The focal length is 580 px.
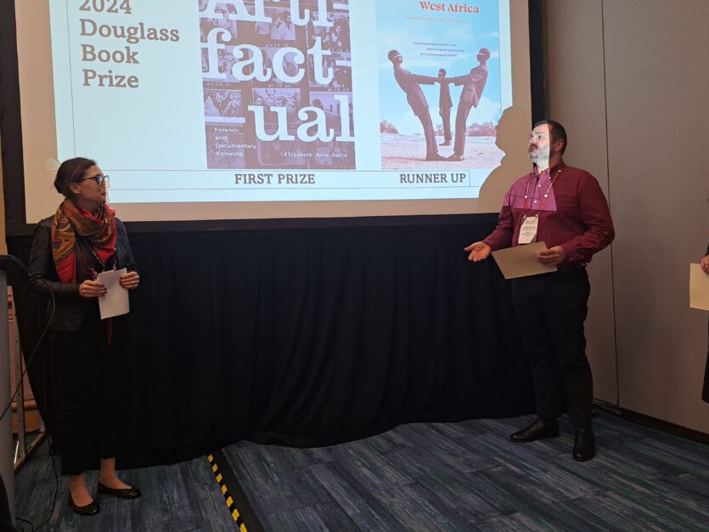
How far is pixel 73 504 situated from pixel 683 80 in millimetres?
3359

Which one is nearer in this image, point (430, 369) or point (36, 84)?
point (36, 84)

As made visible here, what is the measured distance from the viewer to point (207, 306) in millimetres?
3130

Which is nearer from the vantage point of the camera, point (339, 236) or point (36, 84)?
point (36, 84)

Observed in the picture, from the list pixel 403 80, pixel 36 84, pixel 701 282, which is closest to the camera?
pixel 701 282

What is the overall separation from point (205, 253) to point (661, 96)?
8.24 feet

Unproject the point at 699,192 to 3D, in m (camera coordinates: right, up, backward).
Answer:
(1.66, 0.35, -2.72)

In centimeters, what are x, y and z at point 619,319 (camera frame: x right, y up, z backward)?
(152, -31, -330)

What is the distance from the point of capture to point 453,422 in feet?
11.2

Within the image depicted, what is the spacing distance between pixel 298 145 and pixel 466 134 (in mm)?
1015

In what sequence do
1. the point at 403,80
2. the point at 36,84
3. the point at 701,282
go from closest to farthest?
the point at 701,282 → the point at 36,84 → the point at 403,80

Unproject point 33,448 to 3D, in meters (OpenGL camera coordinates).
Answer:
(-1.70, -0.96, -3.22)

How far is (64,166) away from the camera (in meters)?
2.32

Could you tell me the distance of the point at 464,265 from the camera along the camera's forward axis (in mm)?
3545

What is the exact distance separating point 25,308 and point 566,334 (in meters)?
2.58

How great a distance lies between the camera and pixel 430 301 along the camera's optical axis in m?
3.51

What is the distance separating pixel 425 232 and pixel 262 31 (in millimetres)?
1444

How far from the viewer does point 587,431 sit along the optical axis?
8.97 feet

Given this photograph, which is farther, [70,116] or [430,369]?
[430,369]

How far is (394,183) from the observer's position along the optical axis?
331 centimetres

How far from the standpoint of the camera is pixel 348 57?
10.6 feet

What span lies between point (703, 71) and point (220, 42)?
240 cm

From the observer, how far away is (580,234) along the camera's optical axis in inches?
109
